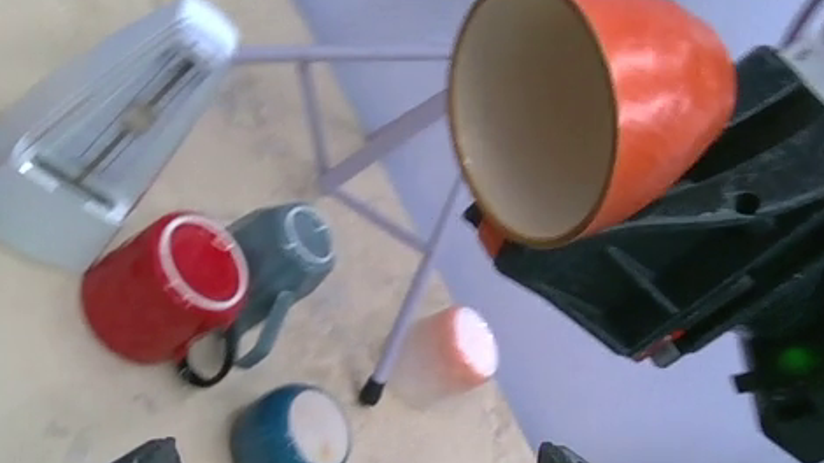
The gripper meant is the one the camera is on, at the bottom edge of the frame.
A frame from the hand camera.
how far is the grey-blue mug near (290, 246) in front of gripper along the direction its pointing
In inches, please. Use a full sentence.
Projected onto the approach axis, the distance from the fingertips to the grey-blue mug near (290, 246) comes to 13.0 in.
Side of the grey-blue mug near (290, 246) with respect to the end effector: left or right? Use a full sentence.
Compared with the jaws, the grey-blue mug near (290, 246) is off to the left.
